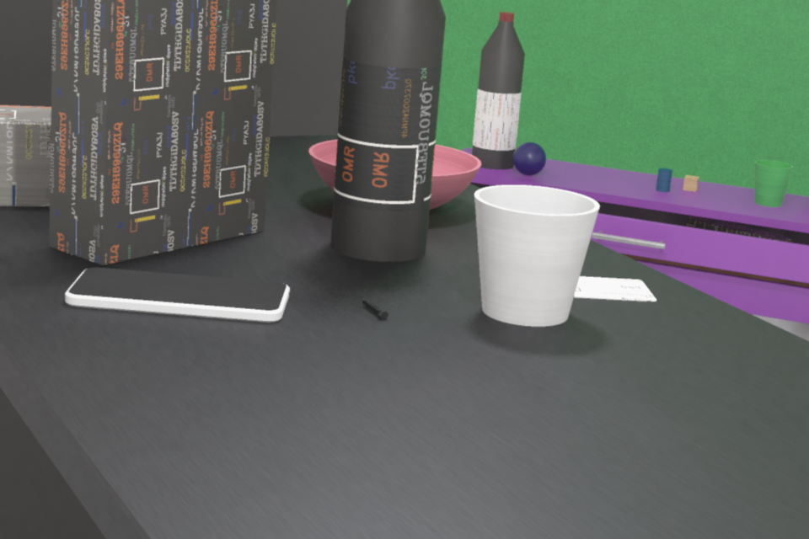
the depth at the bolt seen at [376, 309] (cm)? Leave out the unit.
104.9
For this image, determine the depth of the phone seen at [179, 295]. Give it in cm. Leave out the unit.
103.2
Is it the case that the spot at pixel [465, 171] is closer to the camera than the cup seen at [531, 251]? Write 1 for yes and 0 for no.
0
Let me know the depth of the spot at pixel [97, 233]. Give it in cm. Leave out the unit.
110.9
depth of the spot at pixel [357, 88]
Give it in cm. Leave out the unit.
115.3
